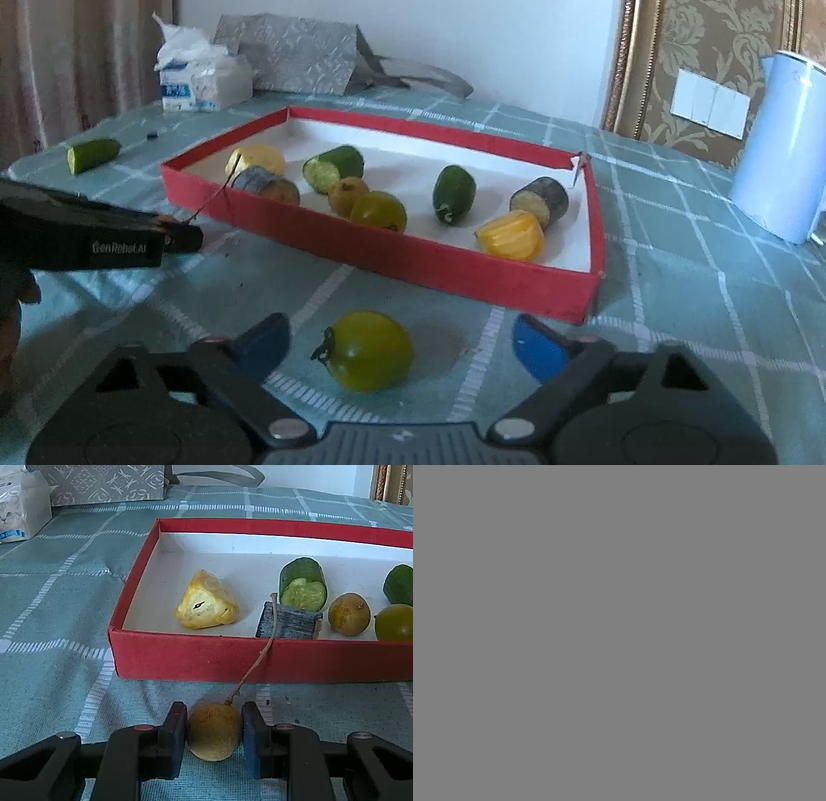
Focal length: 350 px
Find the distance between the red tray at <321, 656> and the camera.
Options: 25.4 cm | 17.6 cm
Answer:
17.6 cm
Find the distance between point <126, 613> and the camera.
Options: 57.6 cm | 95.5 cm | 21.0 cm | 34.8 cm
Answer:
21.0 cm
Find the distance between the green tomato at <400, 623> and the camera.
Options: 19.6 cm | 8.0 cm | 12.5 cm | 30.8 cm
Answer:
19.6 cm
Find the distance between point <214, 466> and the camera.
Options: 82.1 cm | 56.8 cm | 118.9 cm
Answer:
56.8 cm
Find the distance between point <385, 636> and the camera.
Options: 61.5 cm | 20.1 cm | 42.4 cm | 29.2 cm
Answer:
20.1 cm
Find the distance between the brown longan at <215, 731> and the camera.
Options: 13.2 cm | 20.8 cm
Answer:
13.2 cm
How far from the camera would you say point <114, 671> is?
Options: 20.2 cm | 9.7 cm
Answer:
20.2 cm
